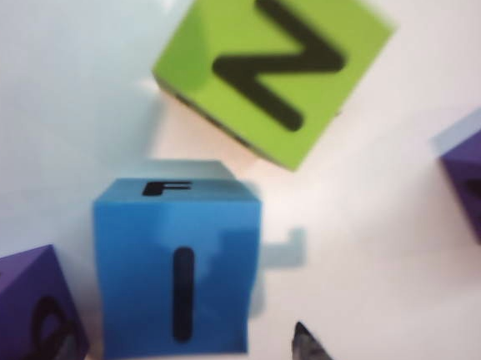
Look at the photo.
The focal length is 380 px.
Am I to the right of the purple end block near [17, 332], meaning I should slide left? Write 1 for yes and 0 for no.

1

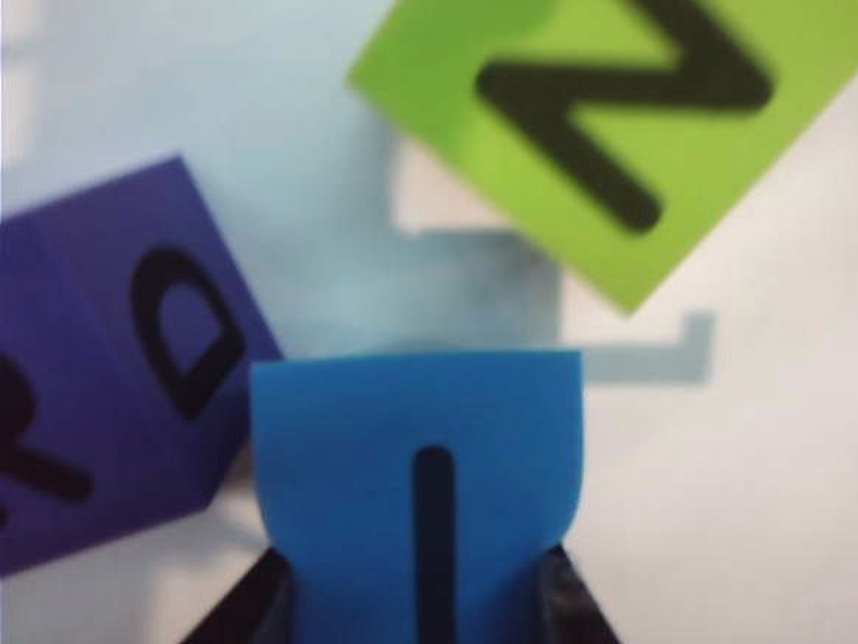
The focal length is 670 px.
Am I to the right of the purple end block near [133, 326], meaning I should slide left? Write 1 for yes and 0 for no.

1

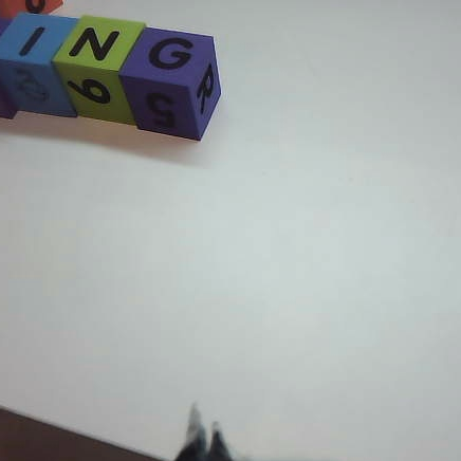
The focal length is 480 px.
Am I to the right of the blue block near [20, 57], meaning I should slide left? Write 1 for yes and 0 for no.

1

